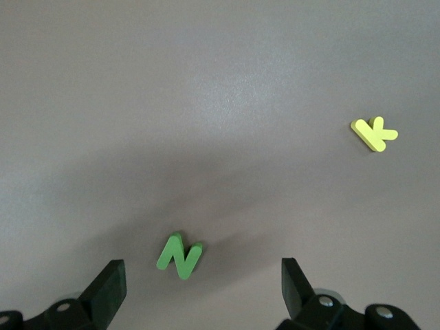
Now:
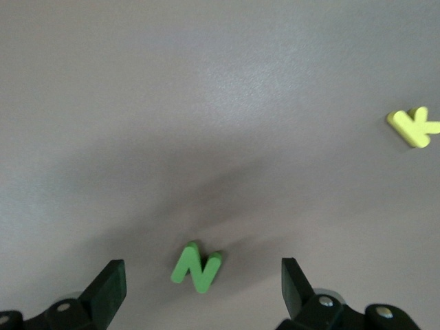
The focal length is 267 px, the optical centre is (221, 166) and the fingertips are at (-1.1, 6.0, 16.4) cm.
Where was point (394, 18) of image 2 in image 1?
[356, 40]
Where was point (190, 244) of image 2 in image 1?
[175, 234]
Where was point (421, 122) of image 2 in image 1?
[379, 130]
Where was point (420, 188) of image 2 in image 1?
[380, 187]
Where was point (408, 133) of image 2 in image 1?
[368, 139]
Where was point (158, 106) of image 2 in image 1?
[149, 109]
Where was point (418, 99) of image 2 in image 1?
[376, 110]
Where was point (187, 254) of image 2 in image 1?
[171, 242]
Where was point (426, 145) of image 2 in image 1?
[384, 149]
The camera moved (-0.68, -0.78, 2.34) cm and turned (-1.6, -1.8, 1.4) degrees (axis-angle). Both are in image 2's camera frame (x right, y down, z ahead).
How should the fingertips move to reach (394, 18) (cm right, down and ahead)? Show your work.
Same point in image 1: (356, 40)
Lens distortion: small
Without the rotation = (356, 40) rotated by (1.6, 1.8, -1.4) degrees = (365, 25)
Disparity in x = 365 - 394 = -29 px
Pixels from centre = 365 - 221 = 144 px
Depth = (focal length × move right - pixels from centre × move ahead) / disparity = (267 × (-0.68) - 144 × 2.34) / (-29) = (-181.56 - 336.96) / (-29) = -518.52 / (-29) = 17.9 cm
Right of the camera ≈ 11.8 cm
Down from the camera ≈ -10.0 cm
From the fingertips = (right, down, depth) - fingertips = (11.8, -10.0, 17.9) - (-1.1, 6.0, 16.4) = (12.9, -16.0, 1.5) cm
If I closed now, would that point be between the fingertips? no
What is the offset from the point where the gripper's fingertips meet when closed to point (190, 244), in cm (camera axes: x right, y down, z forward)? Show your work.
Same point in image 1: (175, 234)
Lens distortion: small
Without the rotation = (175, 234) rotated by (1.6, 1.8, -1.4) degrees = (185, 227)
Disparity in y = 227 - 244 = -17 px
Pixels from centre = 227 - 166 = 61 px
Depth = (focal length × move down - pixels from centre × move ahead) / disparity = (267 × (-0.78) - 61 × 2.34) / (-17) = (-208.26 - 142.74) / (-17) = -351 / (-17) = 20.6 cm
Right of the camera = (x - centre x) × depth / focal length = (190 - 221) × 20.6 / 267 = -2.4 cm
Down from the camera = (y - centre y) × depth / focal length = (244 - 166) × 20.6 / 267 = 6.0 cm
From the fingertips = (right, down, depth) - fingertips = (-2.4, 6.0, 20.6) - (-1.1, 6.0, 16.4) = (-1.3, 0.0, 4.2) cm
If I closed now, would that point be between the fingertips? no
